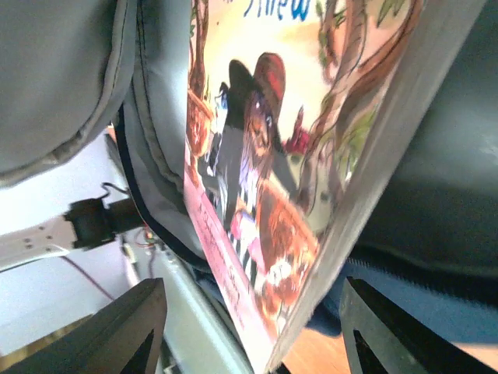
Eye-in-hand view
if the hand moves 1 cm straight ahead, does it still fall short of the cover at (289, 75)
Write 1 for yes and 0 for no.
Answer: 1
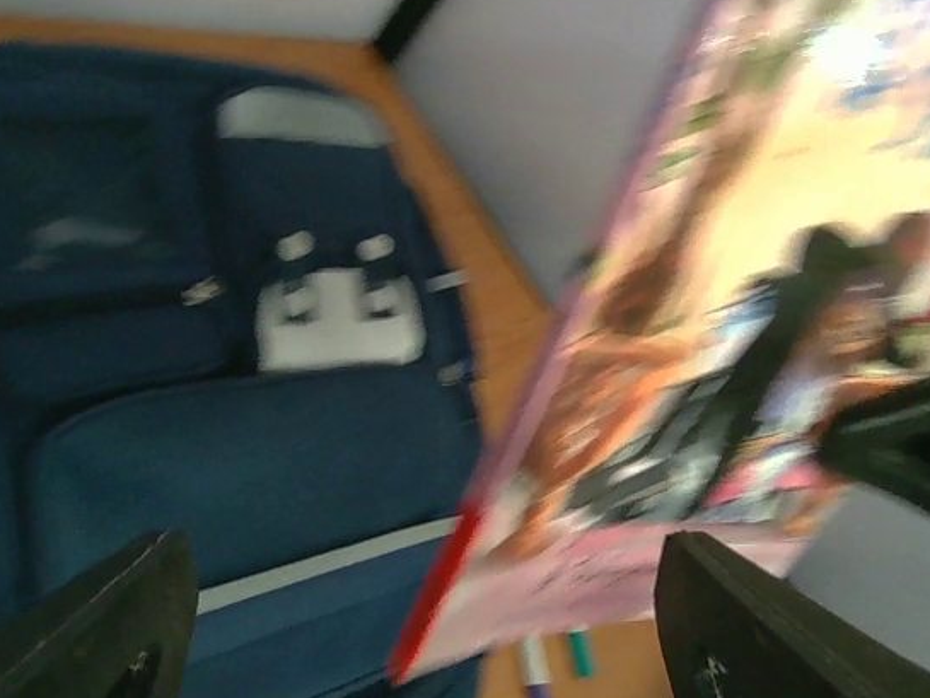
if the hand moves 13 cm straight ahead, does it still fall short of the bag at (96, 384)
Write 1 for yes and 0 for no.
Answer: 1
